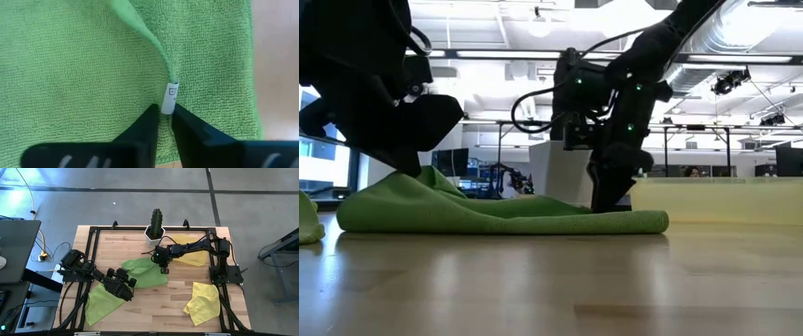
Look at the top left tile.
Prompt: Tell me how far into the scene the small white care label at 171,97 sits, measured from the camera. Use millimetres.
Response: 93 mm

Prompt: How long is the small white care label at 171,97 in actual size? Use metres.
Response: 0.020 m

